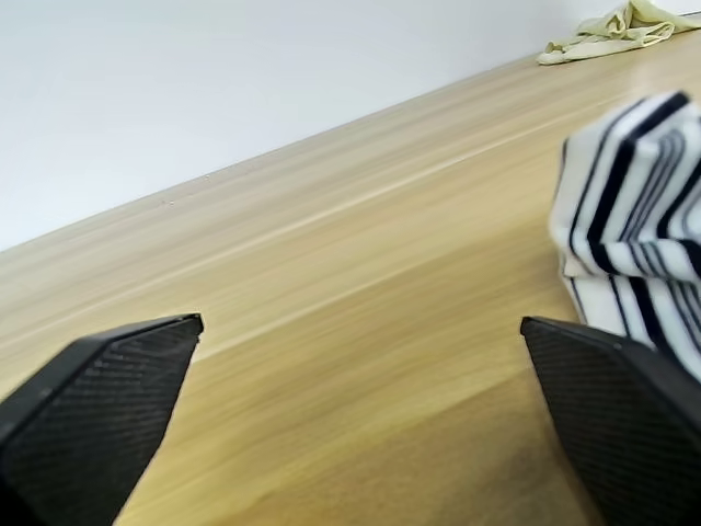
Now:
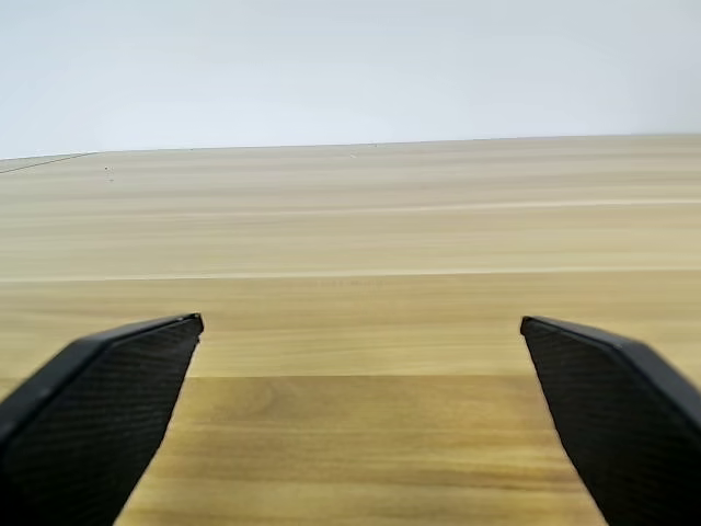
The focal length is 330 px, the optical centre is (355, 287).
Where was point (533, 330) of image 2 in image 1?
on the gripper
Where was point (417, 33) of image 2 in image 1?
[190, 55]
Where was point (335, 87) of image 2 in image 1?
[129, 135]
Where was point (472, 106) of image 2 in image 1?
[283, 110]
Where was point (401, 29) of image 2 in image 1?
[170, 56]
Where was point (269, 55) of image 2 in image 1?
[38, 128]
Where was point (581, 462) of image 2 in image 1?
on the gripper
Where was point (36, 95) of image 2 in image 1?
out of view
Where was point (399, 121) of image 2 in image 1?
[215, 147]
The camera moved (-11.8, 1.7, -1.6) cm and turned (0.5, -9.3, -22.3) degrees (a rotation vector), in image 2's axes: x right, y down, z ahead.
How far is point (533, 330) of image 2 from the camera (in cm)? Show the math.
Same point in image 1: it moves with the camera, so can't triangulate
Depth ≈ 9.0 cm
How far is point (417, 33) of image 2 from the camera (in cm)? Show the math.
Same point in image 1: (190, 55)
Lens distortion: small
Without the rotation = (190, 55) rotated by (-0.5, 9.3, 22.3) degrees = (344, 36)
Disparity in x = 344 − 417 = -73 px
Pixels from centre = 344 − 355 = -11 px
Depth = (focal length × move right − pixels from centre × move ahead) / disparity = (330 × (-11.8) − (-11) × (-1.6)) / (-73) = (-3894 − 17.6) / (-73) = -3911.6 / (-73) = 53.6 cm
